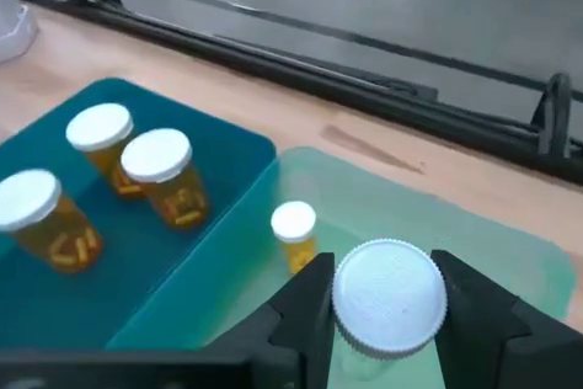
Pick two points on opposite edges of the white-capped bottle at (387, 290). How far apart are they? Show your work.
Real span ≈ 2.7 cm
Edges: (381, 239), (397, 358)
Apparent span = √((397 − 381)² + (358 − 239)²) = 120 px
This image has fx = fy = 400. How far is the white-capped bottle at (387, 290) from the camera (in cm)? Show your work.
Depth = focal length × real span / apparent span = 400 × 2.7 / 120 = 9.0 cm
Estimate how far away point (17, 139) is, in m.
0.293
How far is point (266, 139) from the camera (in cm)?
27.9
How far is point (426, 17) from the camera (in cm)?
223.0
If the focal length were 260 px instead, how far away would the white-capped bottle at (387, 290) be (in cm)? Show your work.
Depth = focal length × real span / apparent span = 260 × 2.7 / 120 = 5.8 cm
